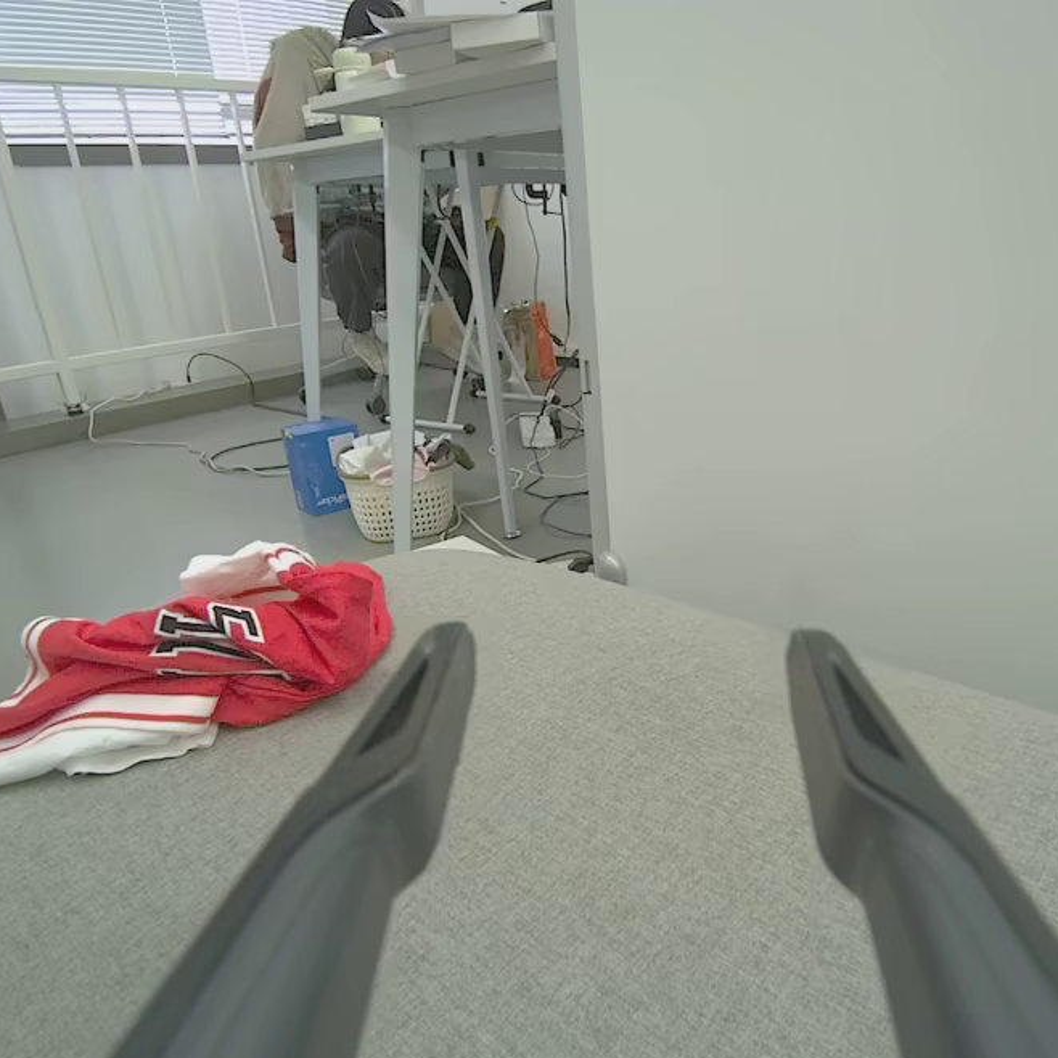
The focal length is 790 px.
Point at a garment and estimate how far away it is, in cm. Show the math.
Location: (169, 676)
Edges: (119, 616), (171, 758)
Apparent span = √((171 − 119)² + (758 − 616)²) = 151 px
Real span ≈ 7.3 cm
Distance = focal length × real span ÷ apparent span = 790 × 7.3 ÷ 151 = 38.2 cm
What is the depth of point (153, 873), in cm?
31.3
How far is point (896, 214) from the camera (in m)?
0.542
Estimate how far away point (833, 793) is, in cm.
8.5
